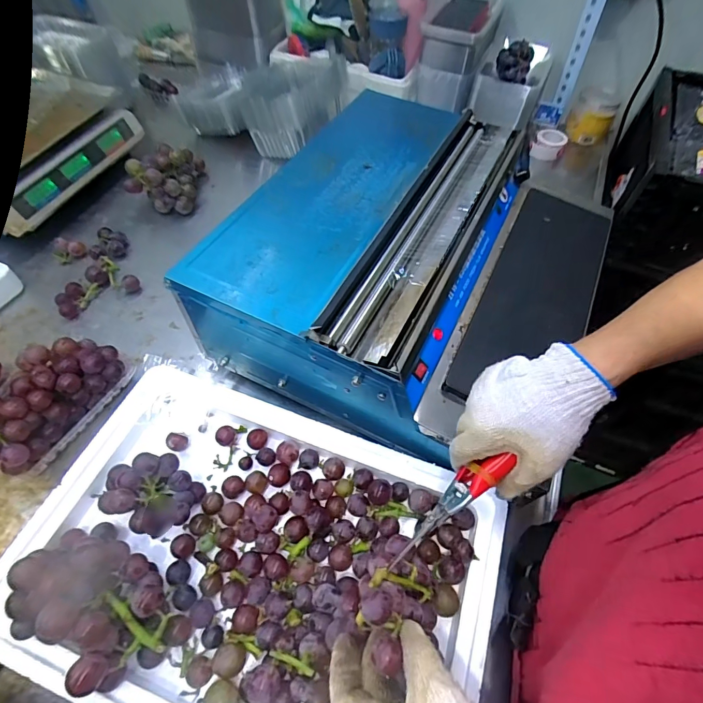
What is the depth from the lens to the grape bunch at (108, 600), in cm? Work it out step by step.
Opposite edges: (34, 550), (114, 689)
True span parallel to the image plane ≈ 13.9 cm
Span in pixels = √((114 − 34)² + (689 − 550)²) = 160 px
Focal length ≈ 410 px
Depth = focal length × true span ÷ span in pixels = 410 × 13.9 ÷ 160 = 35.6 cm
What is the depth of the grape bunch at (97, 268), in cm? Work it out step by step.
Opposite edges: (55, 303), (138, 279)
True span parallel to the image plane ≈ 13.8 cm
Span in pixels = √((138 − 55)² + (303 − 279)²) = 86 px
Depth = focal length × true span ÷ span in pixels = 410 × 13.8 ÷ 86 = 65.8 cm
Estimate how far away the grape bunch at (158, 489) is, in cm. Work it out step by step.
Opposite edges: (111, 467), (188, 519)
True span parallel to the image plane ≈ 9.3 cm
Span in pixels = √((188 − 111)² + (519 − 467)²) = 93 px
Depth = focal length × true span ÷ span in pixels = 410 × 9.3 ÷ 93 = 41.0 cm
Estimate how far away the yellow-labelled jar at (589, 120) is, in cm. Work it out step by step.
Opposite edges: (605, 88), (581, 145)
True span parallel to the image plane ≈ 13.4 cm
Span in pixels = √((605 − 581)² + (145 − 88)²) = 62 px
Depth = focal length × true span ÷ span in pixels = 410 × 13.4 ÷ 62 = 88.6 cm
